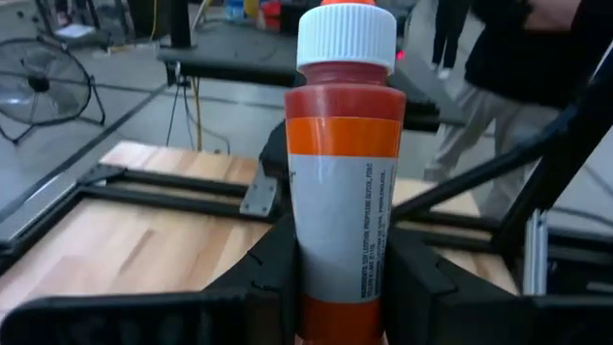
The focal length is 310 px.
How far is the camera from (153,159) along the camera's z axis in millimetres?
649

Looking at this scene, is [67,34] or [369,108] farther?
[67,34]

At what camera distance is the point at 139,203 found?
54.1 cm

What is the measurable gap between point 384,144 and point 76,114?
2.845 m

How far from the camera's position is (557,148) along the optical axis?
0.394 meters

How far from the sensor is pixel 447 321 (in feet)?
0.177

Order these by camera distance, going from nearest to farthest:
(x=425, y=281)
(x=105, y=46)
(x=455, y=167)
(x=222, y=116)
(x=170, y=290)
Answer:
1. (x=425, y=281)
2. (x=170, y=290)
3. (x=455, y=167)
4. (x=222, y=116)
5. (x=105, y=46)

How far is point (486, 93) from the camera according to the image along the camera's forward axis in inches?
49.05

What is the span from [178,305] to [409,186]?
0.662m

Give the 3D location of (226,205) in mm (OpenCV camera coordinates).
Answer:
(-138, 57, 539)

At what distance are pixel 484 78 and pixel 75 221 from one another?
1.375 meters

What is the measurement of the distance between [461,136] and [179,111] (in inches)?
85.93

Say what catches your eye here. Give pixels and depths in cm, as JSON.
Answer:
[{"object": "food coloring bottle", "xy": [343, 172], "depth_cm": 7.5}]

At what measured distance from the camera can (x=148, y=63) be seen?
347.2cm

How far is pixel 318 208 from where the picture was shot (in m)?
0.078

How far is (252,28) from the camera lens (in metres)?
0.957

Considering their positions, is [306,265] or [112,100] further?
[112,100]

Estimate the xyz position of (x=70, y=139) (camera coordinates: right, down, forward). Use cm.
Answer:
(-168.2, -23.8, 222.9)
